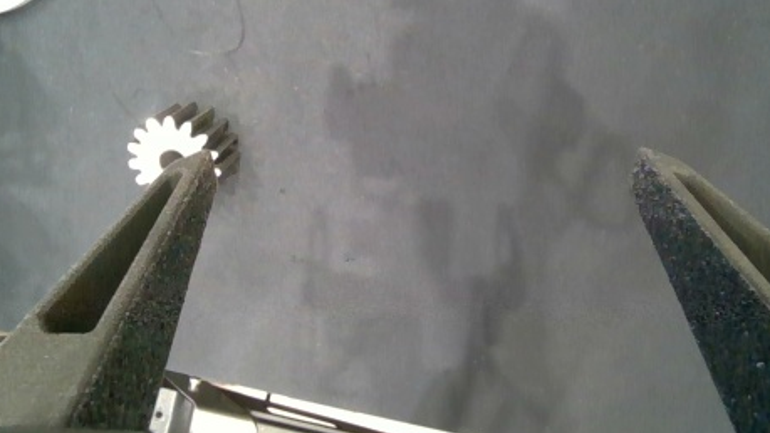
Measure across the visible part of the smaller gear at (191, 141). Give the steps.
Real span ≈ 5.6 cm
Endpoints: (128, 146), (237, 139)
Span in the image = sqrt((237 - 128)^2 + (146 - 139)^2) = 109 px
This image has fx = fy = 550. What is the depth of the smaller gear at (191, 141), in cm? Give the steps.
Depth = focal length * real span / span in the image = 550 * 5.6 / 109 = 28.3 cm
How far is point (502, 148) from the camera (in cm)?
28.9
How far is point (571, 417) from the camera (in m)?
0.357
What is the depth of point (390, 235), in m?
0.319
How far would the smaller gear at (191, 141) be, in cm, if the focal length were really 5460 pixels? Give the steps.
Depth = focal length * real span / span in the image = 5460 * 5.6 / 109 = 280.5 cm
